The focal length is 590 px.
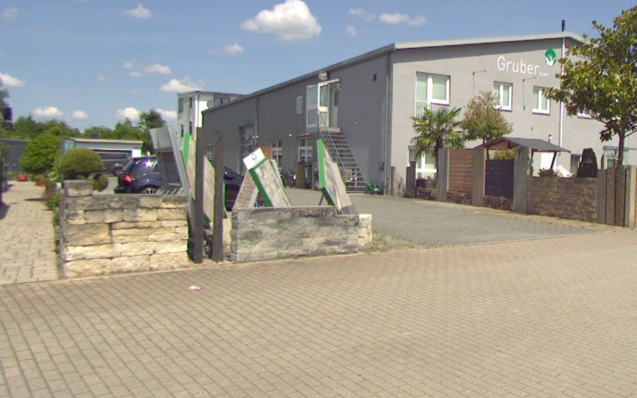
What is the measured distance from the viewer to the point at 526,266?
8.29 metres

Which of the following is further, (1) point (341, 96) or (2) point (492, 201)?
(1) point (341, 96)

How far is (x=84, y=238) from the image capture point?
22.9 ft

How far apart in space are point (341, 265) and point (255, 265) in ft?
3.70

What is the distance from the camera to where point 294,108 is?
35289mm

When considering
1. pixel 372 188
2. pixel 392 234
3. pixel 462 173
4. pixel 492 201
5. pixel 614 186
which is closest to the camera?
pixel 392 234

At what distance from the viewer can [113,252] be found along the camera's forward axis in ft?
23.6

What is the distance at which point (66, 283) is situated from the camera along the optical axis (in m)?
6.66

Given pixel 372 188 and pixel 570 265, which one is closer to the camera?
pixel 570 265

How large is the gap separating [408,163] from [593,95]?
10236 millimetres

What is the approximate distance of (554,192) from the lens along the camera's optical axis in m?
16.3

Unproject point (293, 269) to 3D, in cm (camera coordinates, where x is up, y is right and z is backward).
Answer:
(-86, -30, -767)

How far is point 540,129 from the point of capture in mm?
27792

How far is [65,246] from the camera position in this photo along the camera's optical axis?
22.8 feet

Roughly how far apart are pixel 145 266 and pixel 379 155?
1908 cm

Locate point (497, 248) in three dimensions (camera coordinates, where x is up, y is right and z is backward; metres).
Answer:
(-0.81, 3.06, -9.94)

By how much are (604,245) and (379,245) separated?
4416 millimetres

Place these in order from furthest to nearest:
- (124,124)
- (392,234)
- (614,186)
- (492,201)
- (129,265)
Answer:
(124,124) > (492,201) > (614,186) > (392,234) > (129,265)

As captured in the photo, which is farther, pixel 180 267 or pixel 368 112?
pixel 368 112

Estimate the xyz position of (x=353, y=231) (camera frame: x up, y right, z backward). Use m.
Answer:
(-0.47, 0.54, -9.07)

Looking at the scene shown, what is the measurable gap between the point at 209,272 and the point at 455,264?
340 cm

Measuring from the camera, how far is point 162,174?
348 inches

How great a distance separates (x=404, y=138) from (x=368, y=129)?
236 centimetres
